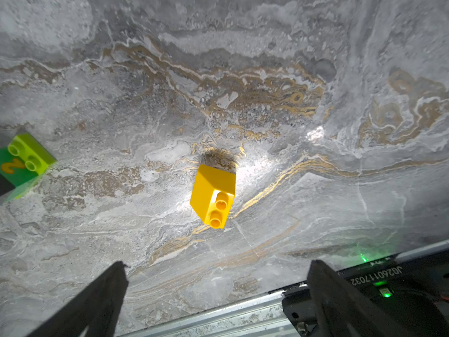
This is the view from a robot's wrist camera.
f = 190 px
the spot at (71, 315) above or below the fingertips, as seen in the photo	below
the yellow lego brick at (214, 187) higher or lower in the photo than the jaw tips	higher
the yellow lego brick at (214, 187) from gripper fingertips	2.1 in
